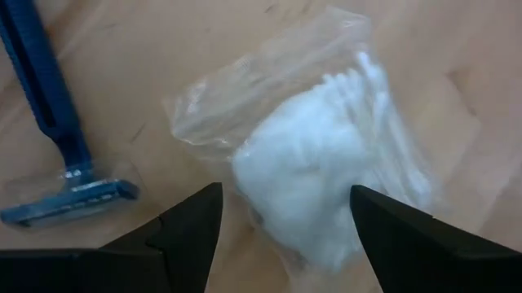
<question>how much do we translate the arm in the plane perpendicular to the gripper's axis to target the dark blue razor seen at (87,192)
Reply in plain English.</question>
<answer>You'd go 7.0 cm left and 1.1 cm up.</answer>
